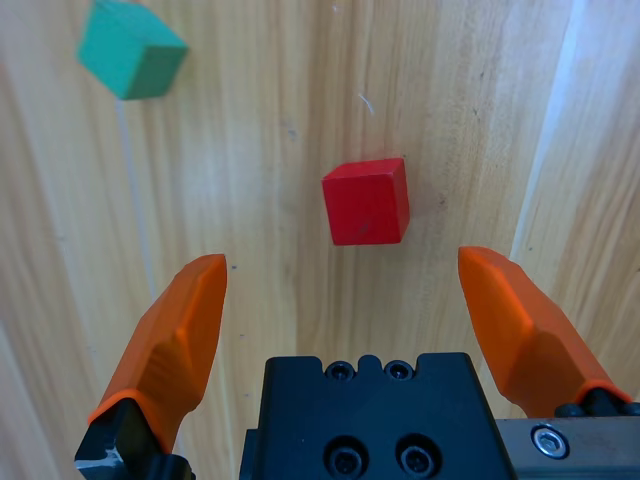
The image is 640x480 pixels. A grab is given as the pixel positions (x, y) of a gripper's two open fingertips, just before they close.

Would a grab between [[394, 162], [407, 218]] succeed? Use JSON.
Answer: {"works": false, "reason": "too_narrow"}

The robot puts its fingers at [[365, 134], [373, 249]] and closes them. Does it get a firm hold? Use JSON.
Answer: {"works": true}

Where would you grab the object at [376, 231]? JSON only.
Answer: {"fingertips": [[372, 132], [377, 251]]}

